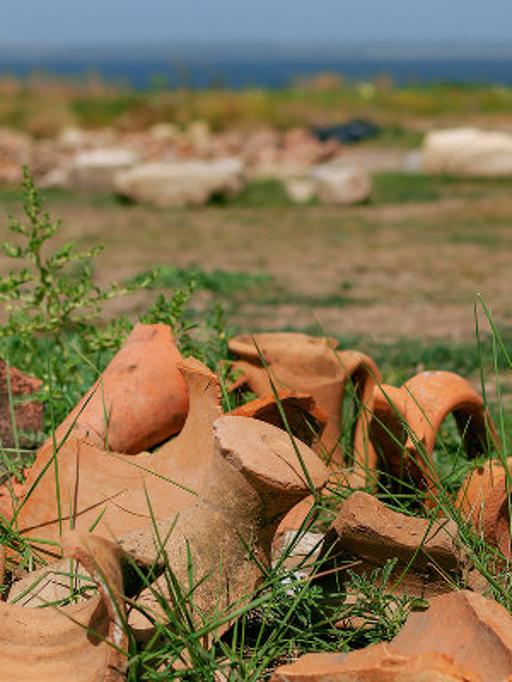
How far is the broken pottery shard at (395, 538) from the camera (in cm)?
243.8
